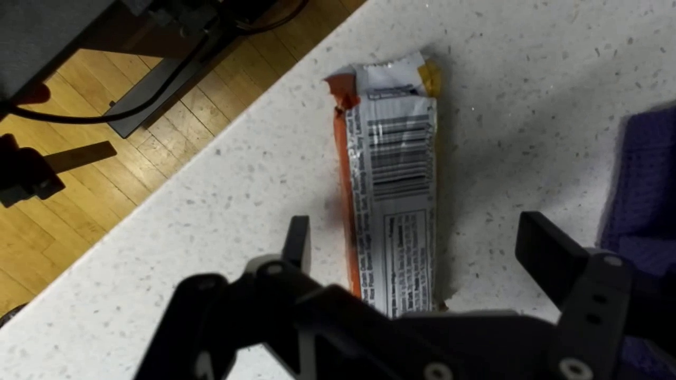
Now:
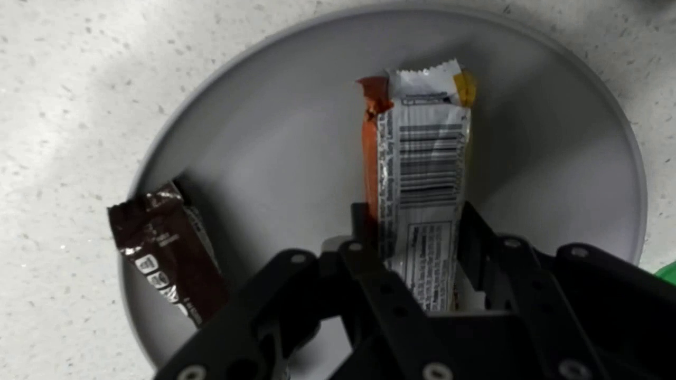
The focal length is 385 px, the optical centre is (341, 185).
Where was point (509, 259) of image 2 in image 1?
on the gripper
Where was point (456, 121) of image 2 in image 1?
moved
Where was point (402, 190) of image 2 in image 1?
moved
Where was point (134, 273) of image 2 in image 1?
out of view
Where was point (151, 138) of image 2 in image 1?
out of view
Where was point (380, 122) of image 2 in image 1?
moved
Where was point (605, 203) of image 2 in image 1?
out of view
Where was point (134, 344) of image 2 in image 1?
out of view
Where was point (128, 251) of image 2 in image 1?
out of view
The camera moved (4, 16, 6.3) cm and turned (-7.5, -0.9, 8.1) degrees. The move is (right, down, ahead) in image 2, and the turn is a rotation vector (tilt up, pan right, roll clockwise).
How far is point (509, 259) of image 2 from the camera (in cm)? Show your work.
In image 1: it moves with the camera, so can't triangulate
Depth by eye ≈ 11.3 cm
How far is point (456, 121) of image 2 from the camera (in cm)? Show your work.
In image 1: it moved, so can't triangulate
Depth by eye ≈ 14.2 cm
